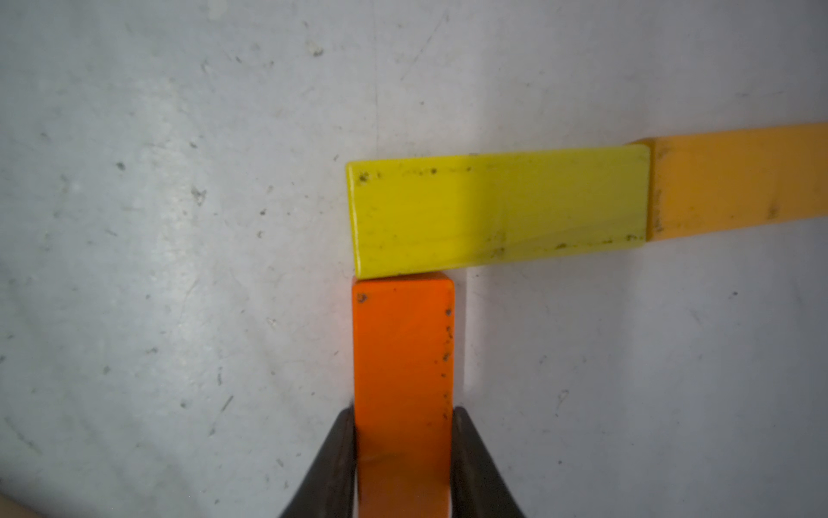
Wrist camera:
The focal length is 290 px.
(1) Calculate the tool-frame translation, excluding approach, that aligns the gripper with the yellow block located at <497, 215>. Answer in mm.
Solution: Right by 25 millimetres; up by 62 millimetres
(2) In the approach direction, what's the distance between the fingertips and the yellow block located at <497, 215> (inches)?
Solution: 0.6 inches
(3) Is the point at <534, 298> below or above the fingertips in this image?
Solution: Above
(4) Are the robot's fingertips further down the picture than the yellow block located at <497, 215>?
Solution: Yes
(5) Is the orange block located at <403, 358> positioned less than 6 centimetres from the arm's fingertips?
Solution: Yes
